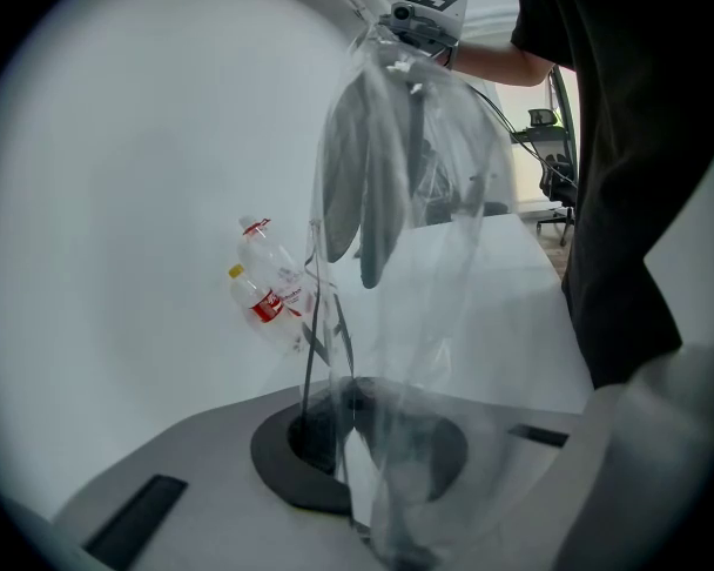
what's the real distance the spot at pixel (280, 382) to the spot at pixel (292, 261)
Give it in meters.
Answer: Approx. 0.29 m.
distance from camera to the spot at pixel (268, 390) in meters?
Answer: Approx. 0.33 m.
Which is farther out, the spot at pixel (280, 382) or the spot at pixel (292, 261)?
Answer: The spot at pixel (292, 261).
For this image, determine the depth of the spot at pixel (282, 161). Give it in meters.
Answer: Approx. 0.41 m.
